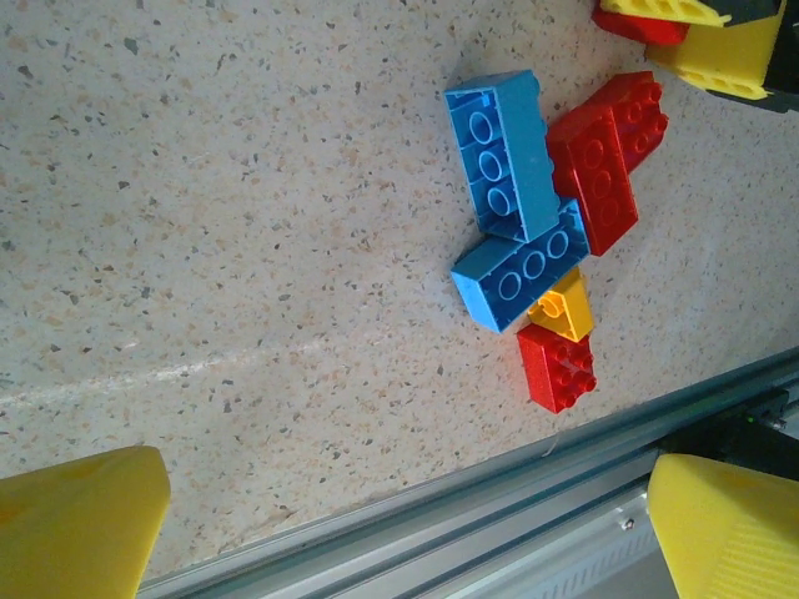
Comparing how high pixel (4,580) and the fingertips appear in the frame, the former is lower.
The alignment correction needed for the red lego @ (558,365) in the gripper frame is 3.1 in right and 2.9 in down.
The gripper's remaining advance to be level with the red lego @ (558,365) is 5.7 in.
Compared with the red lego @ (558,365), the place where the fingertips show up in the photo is lower.
